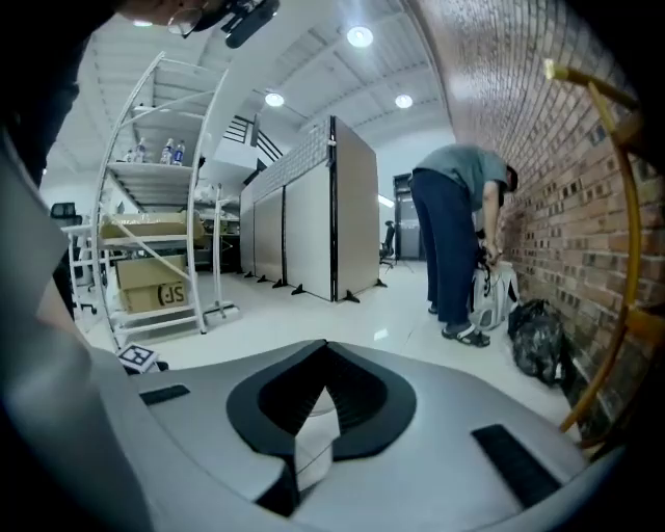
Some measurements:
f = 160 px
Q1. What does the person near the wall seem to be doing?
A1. They are bending over and handling a pale bag on the floor.

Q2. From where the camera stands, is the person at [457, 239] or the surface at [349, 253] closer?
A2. the person at [457, 239]

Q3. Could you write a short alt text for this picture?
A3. A fisheye view from a grey gripper shows a bright indoor space with a white shelving rack, partition panels and a brick wall.

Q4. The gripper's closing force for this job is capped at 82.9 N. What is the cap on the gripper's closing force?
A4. 82.9 N

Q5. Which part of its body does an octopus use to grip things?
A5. An octopus grips things with the suckers on its arms.

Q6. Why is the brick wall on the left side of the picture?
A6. It's actually on the right.

